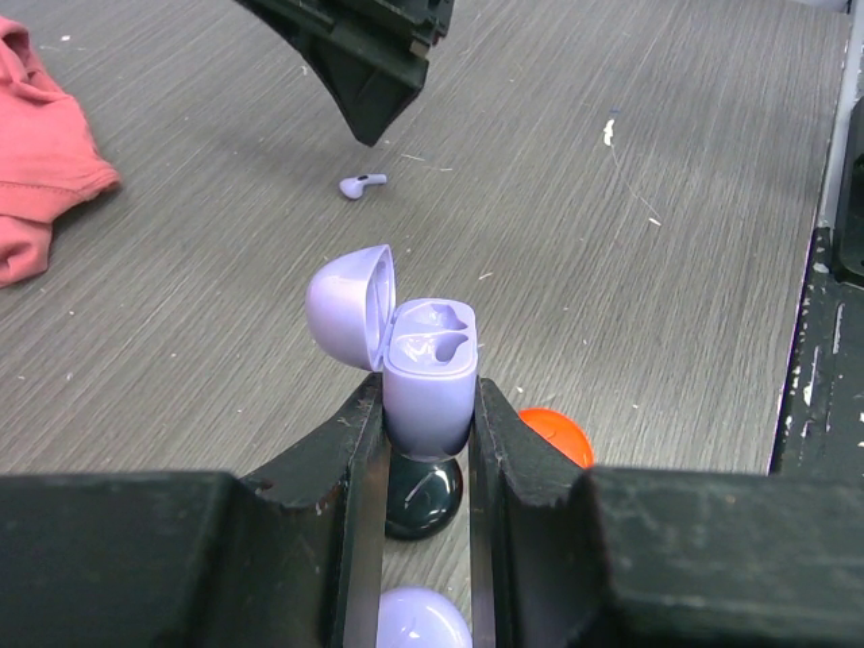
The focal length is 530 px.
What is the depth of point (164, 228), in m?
0.334
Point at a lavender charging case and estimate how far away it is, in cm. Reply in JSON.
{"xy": [421, 343], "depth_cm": 12.1}
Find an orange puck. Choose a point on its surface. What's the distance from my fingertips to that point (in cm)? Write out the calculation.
Where the fingertips would meet: pixel (424, 386), depth: about 14.9 cm
Orange puck: pixel (554, 425), depth: about 24.9 cm
Forward = object depth - fingertip depth = 24.9 - 14.9 = 10.0 cm
Right of the fingertips: about 6.0 cm
Down from the fingertips: about 3.0 cm
Distance = sqrt(forward^2 + right^2 + down^2) = sqrt(10.0^2 + 6.0^2 + 3.0^2) = 12.0 cm
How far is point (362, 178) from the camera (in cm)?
35.5
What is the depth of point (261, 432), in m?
0.265
